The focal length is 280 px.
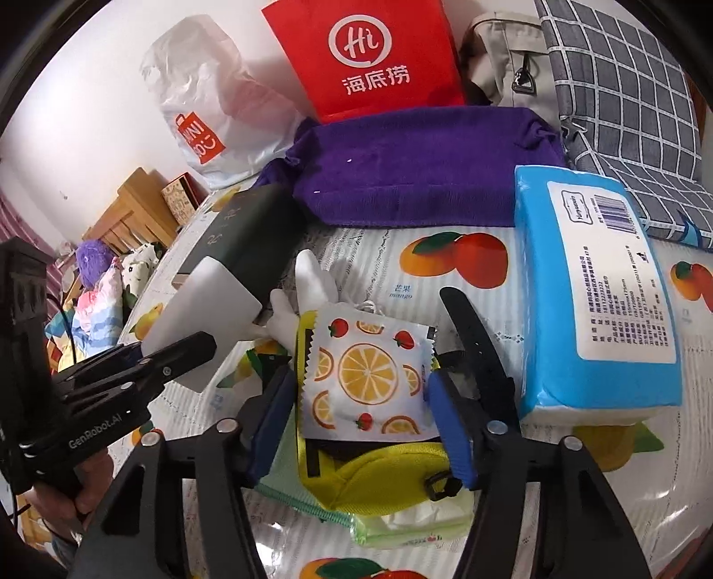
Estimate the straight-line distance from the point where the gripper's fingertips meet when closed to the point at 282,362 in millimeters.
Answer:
55

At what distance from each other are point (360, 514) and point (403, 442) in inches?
1.33

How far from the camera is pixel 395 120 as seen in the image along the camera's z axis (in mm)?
320

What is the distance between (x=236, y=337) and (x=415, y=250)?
14.8 cm

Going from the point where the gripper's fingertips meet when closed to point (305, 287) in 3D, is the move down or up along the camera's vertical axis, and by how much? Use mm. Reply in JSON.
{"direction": "up", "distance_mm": 47}

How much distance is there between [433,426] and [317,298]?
0.363 feet

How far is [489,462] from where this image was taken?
61mm

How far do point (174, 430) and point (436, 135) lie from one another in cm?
44.5

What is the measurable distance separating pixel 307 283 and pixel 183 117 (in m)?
0.38

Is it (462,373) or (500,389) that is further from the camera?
(462,373)

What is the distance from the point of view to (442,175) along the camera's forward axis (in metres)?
0.25

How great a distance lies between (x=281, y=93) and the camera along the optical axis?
1.219 ft

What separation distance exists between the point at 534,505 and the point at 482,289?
5.66 inches

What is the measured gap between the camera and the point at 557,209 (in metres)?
0.12

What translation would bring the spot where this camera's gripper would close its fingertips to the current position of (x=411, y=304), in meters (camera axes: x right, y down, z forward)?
(0.033, -0.035, 0.060)

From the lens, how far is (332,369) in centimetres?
10.8

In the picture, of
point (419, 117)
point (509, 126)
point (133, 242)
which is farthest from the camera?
point (133, 242)

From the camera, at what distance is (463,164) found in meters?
0.25

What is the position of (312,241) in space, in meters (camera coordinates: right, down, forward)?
(-0.049, -0.060, 0.260)

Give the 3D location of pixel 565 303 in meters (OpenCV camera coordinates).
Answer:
(0.088, 0.000, 0.095)

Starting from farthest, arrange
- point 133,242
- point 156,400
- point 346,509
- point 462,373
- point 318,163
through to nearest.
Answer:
1. point 133,242
2. point 318,163
3. point 156,400
4. point 462,373
5. point 346,509

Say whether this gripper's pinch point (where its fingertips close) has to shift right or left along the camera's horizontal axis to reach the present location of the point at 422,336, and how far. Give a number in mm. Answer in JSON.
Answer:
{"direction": "right", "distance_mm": 27}

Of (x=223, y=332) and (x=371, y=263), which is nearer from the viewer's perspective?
(x=223, y=332)

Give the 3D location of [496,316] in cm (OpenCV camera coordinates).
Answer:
(8.7, 0.9, 16.3)

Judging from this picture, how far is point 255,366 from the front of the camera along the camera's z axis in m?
0.17

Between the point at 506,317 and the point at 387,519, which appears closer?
the point at 387,519

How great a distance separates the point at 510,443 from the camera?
6.3 centimetres
